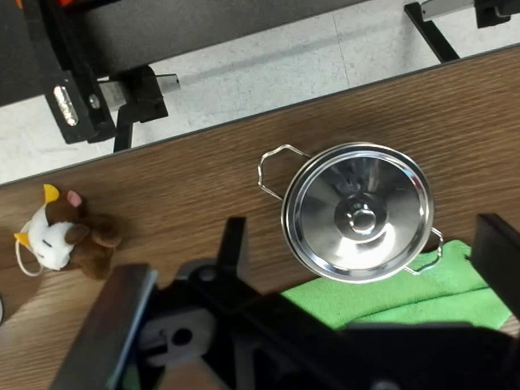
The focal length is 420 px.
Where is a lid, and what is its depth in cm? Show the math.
Position in the image: (358, 201)
Edge pixels: (285, 198), (431, 227)
Apparent size = √((431 - 285)² + (227 - 198)²) = 149 px
True size ≈ 9.5 cm
Distance from the camera = focal length · true size / apparent size = 420 · 9.5 / 149 = 26.8 cm
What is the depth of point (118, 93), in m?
0.27
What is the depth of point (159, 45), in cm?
24.1
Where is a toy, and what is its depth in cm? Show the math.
Position in the image: (72, 238)
Edge pixels: (55, 270), (82, 198)
Apparent size = √((82 - 55)² + (270 - 198)²) = 77 px
True size ≈ 5.3 cm
Distance from the camera = focal length · true size / apparent size = 420 · 5.3 / 77 = 28.9 cm
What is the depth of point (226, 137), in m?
0.30
